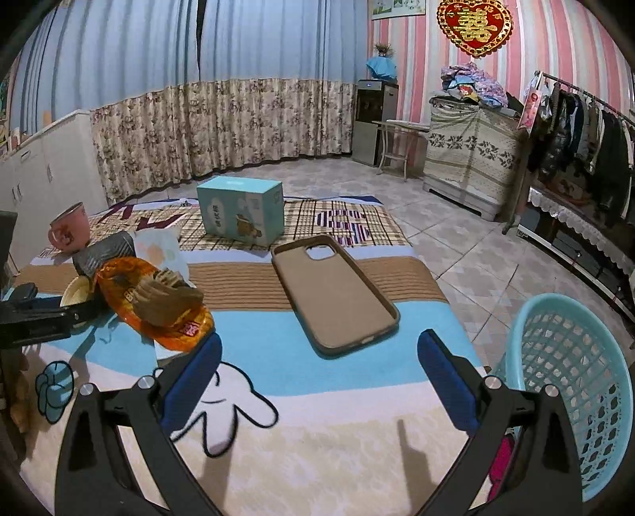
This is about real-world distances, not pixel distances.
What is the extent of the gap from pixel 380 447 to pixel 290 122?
272.3 cm

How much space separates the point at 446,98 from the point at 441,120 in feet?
0.69

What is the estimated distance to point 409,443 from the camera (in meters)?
0.11

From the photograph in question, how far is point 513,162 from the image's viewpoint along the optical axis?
1.29m

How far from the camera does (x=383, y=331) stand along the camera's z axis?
18.2 cm

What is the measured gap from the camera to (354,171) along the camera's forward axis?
2335 millimetres

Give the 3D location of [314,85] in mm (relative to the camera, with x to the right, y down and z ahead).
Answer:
(-45, -1893, 2164)

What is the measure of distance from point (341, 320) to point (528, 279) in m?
1.43

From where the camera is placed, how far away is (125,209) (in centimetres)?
37.7

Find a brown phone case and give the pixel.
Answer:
[333,293]

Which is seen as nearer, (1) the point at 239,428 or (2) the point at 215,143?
(1) the point at 239,428

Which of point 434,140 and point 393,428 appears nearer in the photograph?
point 393,428

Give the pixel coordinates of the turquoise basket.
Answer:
(575, 357)

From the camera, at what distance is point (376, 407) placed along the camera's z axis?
137 millimetres

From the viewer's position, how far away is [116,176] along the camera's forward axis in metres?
1.51

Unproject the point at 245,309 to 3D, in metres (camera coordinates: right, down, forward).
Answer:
(-0.065, 0.043, 0.208)

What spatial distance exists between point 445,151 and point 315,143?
148.2cm

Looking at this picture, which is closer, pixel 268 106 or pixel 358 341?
pixel 358 341

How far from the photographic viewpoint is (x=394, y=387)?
0.15 metres
